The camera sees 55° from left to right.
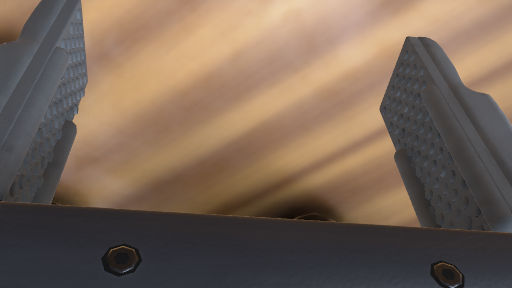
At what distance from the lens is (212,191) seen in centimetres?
31.3

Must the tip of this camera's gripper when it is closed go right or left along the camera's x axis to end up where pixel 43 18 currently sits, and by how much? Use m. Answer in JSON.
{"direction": "left", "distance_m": 0.050}

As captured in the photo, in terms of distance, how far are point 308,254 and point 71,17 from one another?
95 mm

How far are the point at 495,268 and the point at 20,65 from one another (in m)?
0.098

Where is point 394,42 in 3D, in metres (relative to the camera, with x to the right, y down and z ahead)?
(0.071, -0.052, 0.250)

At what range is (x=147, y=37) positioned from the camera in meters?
0.242

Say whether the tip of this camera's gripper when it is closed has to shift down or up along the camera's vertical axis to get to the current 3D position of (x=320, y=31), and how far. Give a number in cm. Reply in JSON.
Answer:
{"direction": "up", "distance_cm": 3.0}

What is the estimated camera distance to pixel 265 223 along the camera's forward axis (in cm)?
6.9

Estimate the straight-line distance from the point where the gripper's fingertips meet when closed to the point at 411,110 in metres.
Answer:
0.052

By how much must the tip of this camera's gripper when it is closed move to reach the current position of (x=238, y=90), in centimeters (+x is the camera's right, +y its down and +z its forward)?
(-0.6, -0.2, 11.3)

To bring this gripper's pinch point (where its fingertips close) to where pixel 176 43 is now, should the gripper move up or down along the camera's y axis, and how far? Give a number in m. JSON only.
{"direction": "up", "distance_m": 0.024}

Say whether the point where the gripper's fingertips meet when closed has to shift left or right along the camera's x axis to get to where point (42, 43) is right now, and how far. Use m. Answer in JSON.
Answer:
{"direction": "left", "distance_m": 0.047}

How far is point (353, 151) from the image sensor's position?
297 mm

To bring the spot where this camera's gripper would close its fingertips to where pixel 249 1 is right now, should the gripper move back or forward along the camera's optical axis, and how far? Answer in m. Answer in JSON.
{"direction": "forward", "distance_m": 0.081}

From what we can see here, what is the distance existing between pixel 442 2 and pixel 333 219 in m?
0.160

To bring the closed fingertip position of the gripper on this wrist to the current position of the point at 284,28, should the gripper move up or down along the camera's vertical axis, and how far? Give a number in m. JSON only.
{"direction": "up", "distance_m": 0.031}

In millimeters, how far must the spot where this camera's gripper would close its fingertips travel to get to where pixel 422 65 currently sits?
52

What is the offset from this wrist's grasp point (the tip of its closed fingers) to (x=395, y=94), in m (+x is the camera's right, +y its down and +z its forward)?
(0.047, 0.011, 0.000)

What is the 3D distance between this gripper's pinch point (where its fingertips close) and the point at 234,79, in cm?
10.9

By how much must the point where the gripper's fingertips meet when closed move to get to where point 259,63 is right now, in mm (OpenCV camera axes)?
(5, -15, 103)
